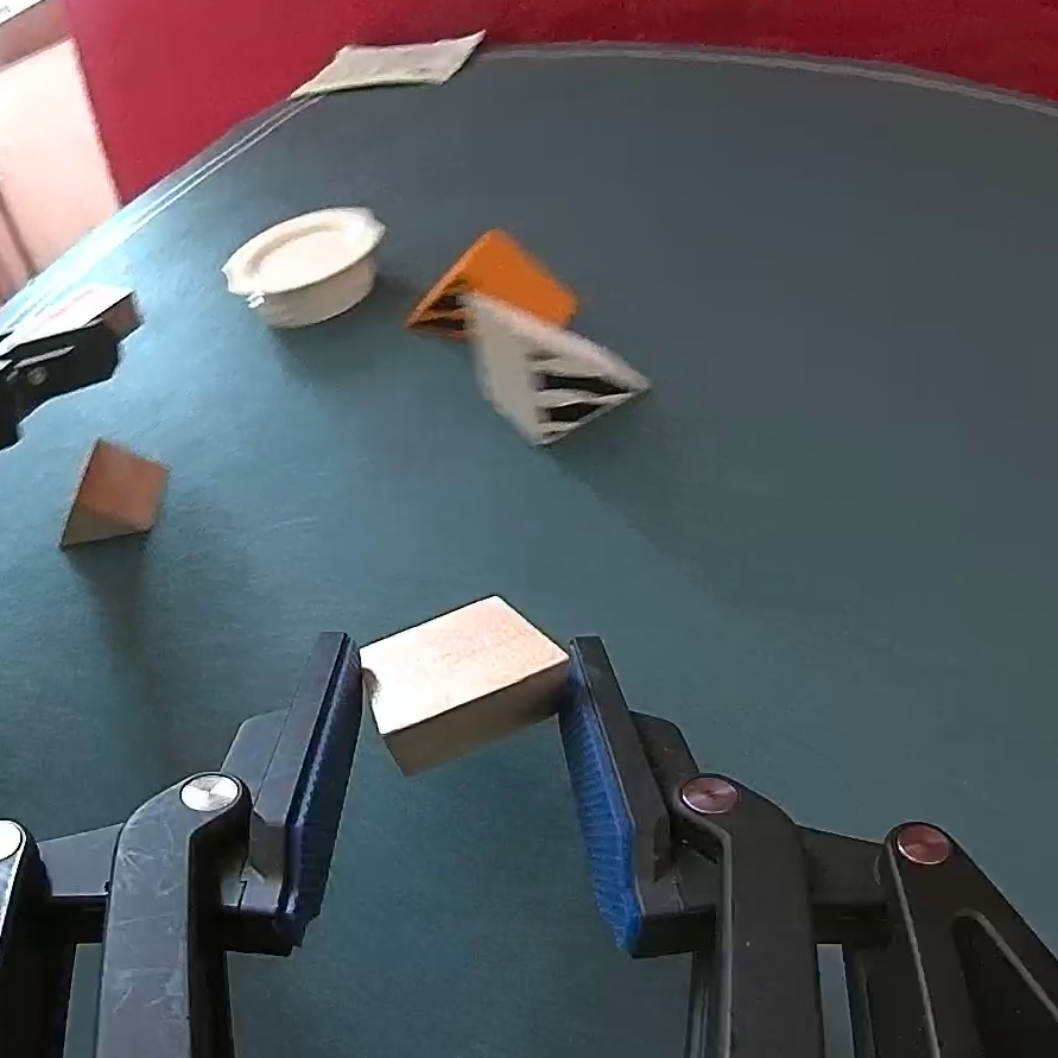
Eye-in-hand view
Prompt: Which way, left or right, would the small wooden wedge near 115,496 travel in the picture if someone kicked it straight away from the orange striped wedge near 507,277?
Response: Left.

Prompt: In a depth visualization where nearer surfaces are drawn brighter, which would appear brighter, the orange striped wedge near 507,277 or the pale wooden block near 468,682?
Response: The pale wooden block.

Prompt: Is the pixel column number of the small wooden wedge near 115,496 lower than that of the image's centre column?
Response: Yes.

